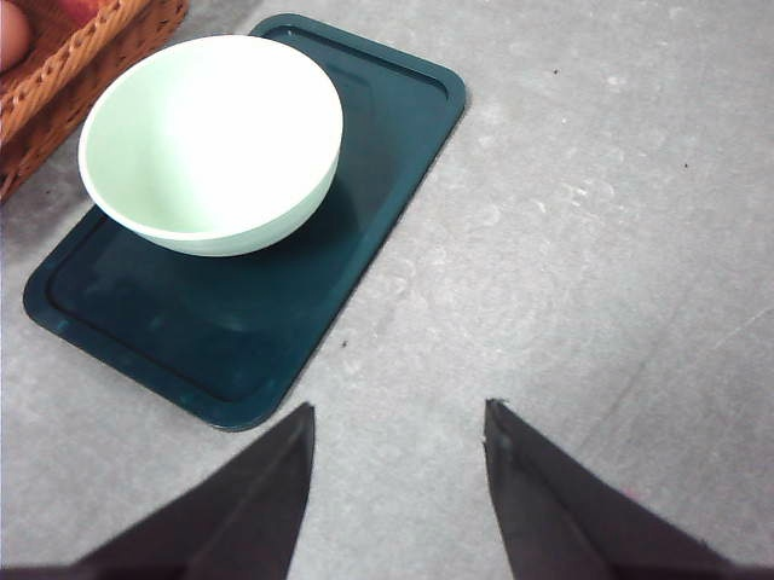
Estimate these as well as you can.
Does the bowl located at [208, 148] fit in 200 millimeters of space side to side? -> yep
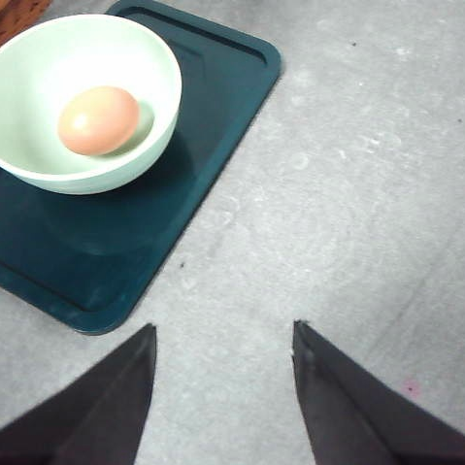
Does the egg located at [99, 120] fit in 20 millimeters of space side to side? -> nope
